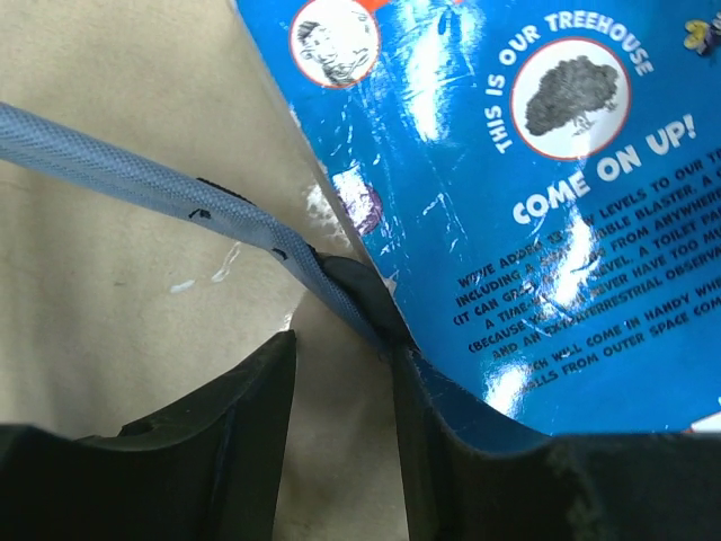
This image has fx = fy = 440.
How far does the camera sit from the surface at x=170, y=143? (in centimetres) 14.4 centimetres.
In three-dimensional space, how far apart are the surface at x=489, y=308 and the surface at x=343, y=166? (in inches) 2.1 inches.
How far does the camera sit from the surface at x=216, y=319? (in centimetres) 15.2 centimetres.
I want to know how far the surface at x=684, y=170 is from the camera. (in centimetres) 11.0 centimetres.
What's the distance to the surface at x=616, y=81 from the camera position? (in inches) 4.3 inches.
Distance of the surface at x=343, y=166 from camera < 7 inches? Yes.
